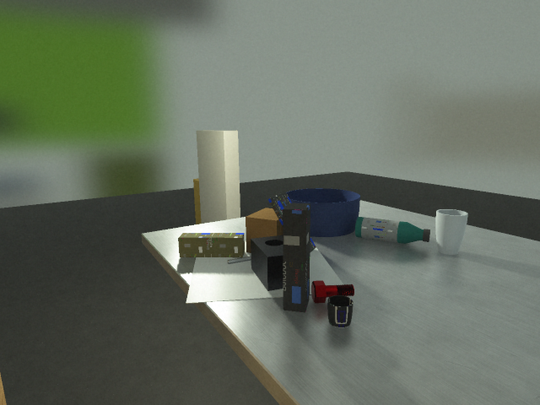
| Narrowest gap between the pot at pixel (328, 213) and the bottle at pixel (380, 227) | 0.6 inches |
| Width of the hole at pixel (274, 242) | 1.5 inches |
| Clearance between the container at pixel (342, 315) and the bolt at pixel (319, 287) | 1.3 inches |
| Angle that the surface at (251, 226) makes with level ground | 90 deg |
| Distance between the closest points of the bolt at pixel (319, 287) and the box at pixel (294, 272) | 0.2 inches |
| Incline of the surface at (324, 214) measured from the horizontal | 88 deg |
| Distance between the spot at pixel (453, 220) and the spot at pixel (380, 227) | 6.5 inches |
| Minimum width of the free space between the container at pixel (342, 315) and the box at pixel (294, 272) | 1.4 inches |
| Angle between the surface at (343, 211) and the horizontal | 88 deg |
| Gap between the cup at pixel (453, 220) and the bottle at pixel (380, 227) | 0.6 inches |
